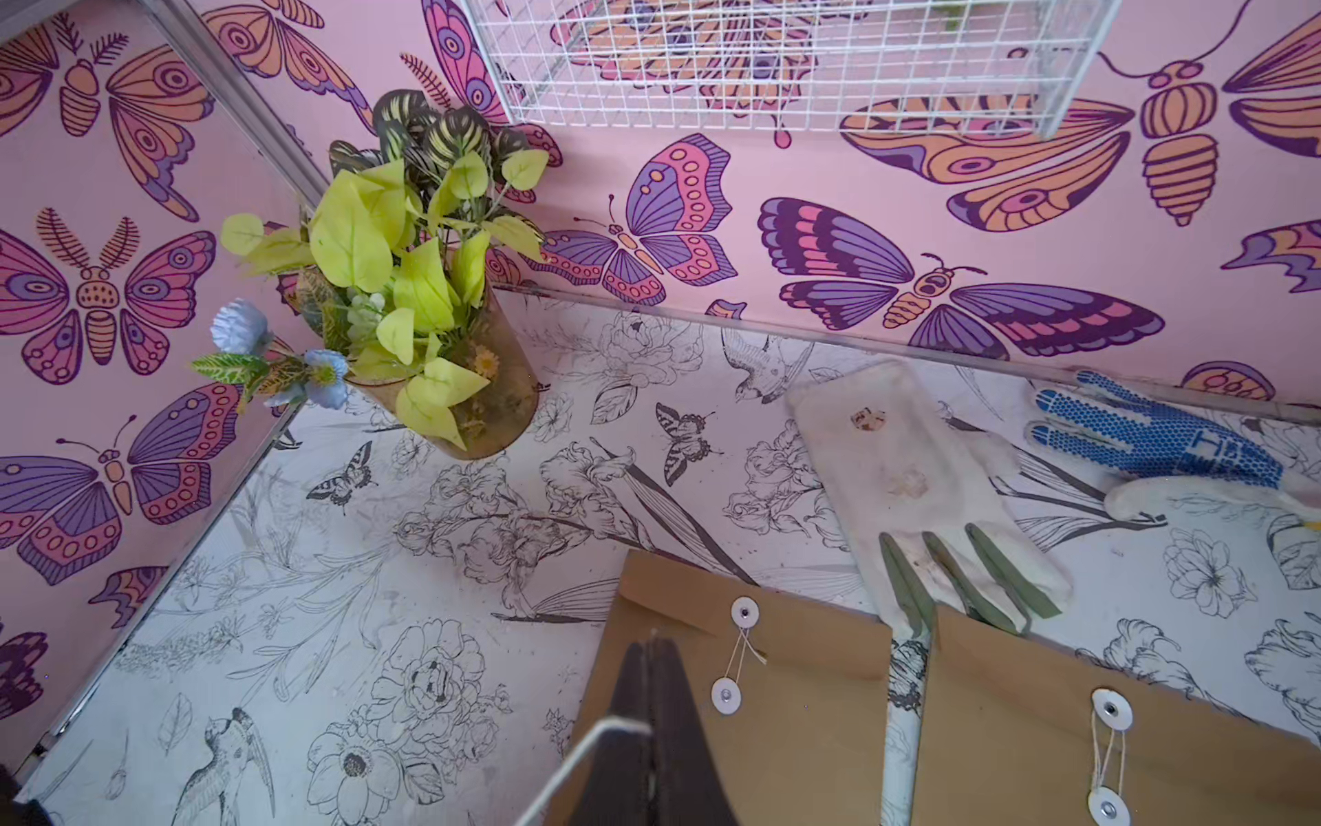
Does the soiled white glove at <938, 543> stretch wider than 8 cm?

yes

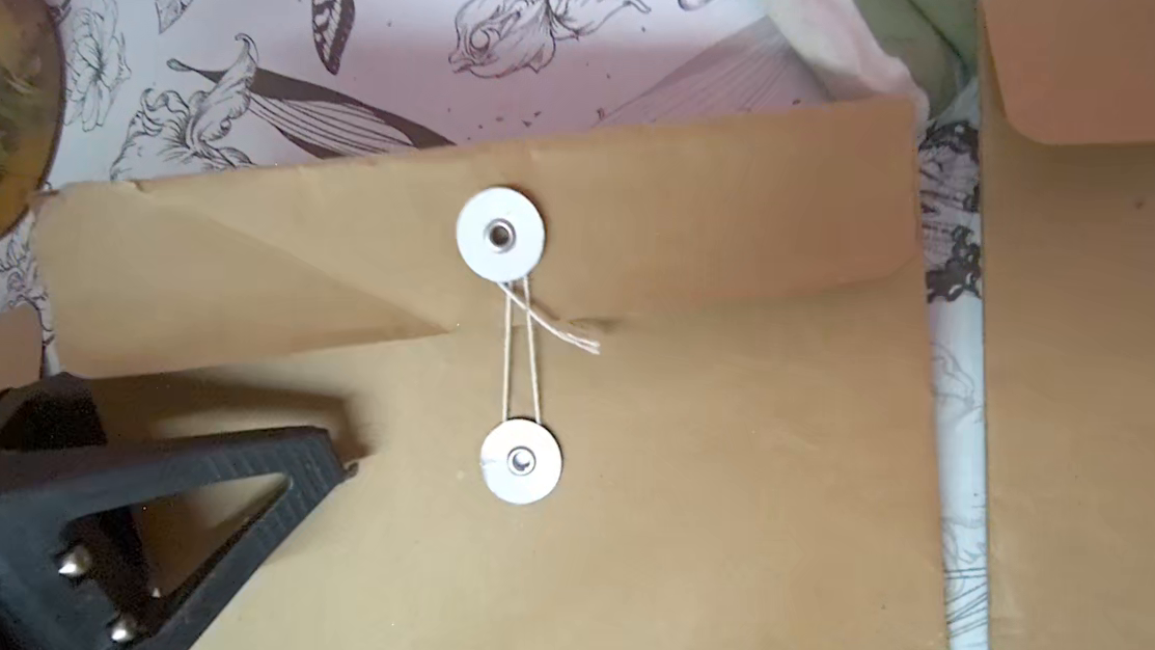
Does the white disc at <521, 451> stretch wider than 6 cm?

no

